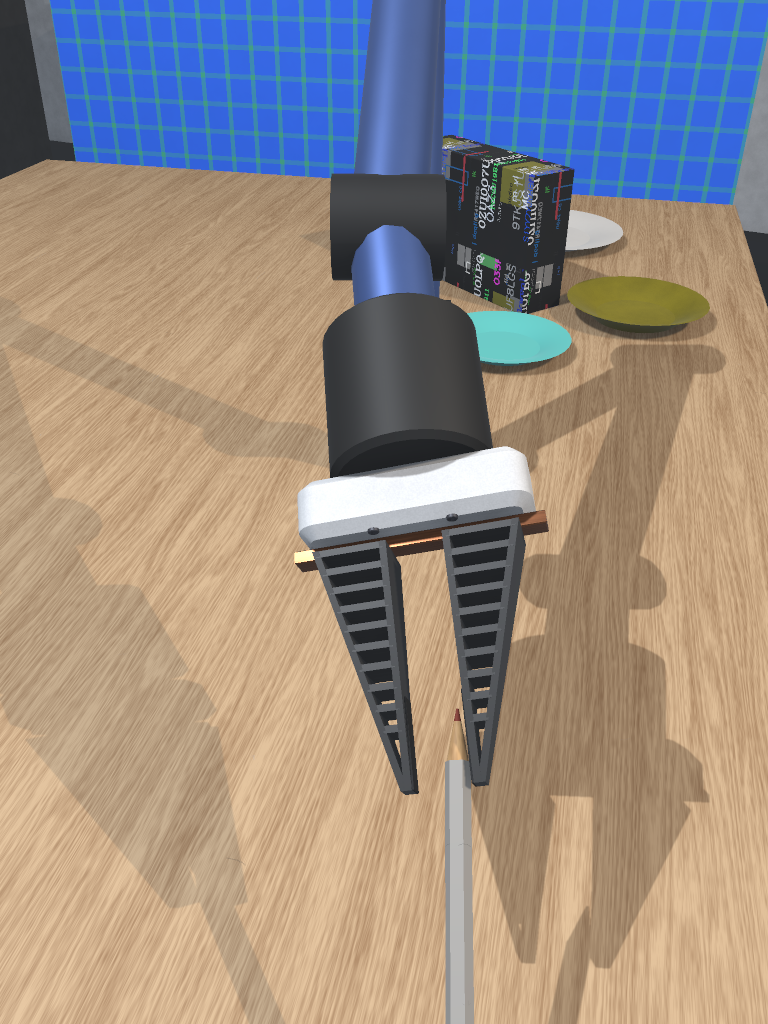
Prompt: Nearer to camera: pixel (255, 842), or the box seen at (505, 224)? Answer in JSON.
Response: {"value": "pixel (255, 842)"}

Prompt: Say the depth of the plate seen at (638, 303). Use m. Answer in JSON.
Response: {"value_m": 1.082}

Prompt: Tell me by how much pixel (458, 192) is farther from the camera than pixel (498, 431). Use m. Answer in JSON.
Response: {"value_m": 0.252}

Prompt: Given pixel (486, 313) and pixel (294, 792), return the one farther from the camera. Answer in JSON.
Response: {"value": "pixel (486, 313)"}

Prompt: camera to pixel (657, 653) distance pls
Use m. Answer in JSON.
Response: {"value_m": 0.583}

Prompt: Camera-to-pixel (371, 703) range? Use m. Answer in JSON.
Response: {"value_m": 0.372}

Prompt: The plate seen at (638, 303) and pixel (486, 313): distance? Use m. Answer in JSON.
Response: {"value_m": 0.193}

